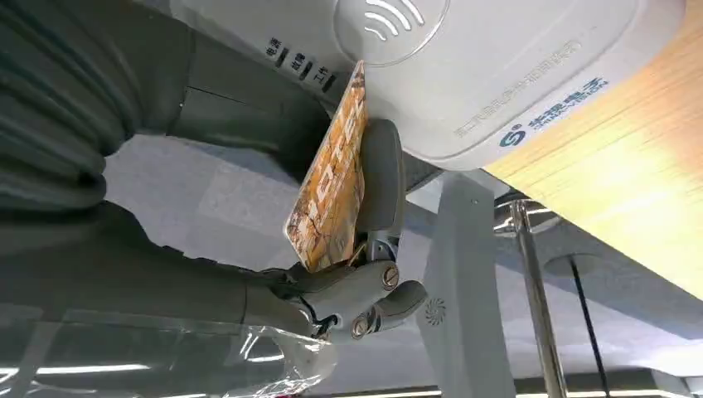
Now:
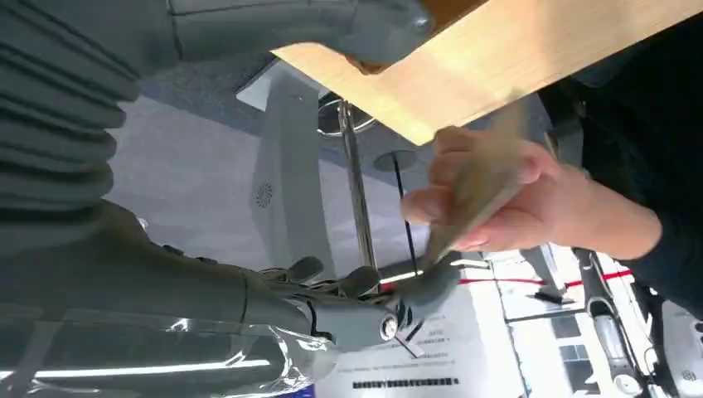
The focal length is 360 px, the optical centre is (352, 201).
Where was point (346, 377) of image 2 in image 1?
out of view
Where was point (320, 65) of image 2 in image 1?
[677, 257]
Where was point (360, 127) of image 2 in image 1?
[535, 227]
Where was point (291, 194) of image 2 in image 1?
[468, 315]
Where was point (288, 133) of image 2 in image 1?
[464, 241]
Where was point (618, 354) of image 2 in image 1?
out of view
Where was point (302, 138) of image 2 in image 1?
[478, 245]
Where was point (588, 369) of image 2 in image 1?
out of view
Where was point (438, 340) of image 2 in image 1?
out of view
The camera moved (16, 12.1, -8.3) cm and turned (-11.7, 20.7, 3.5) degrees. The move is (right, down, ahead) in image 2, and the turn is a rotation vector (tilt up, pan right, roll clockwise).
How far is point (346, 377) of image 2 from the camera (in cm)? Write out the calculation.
Same point in image 1: out of view, so can't triangulate
Depth ≈ 591.2 cm
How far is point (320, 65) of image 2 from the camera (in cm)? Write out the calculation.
Same point in image 1: (677, 257)
Lens distortion: small
Corrected for the turn = (677, 257) rotated by (11.7, -20.7, -3.5) degrees = (492, 166)
Disparity in x = 492 − 320 = 172 px
Pixels from centre = 492 − 352 = 140 px
Depth = (focal length × move right − pixels from centre × move ahead) ÷ disparity = (360 × 16 − 140 × (-8.3)) ÷ 172 = (5760 − (-1162)) ÷ 172 = 6922 ÷ 172 = 40.2 cm
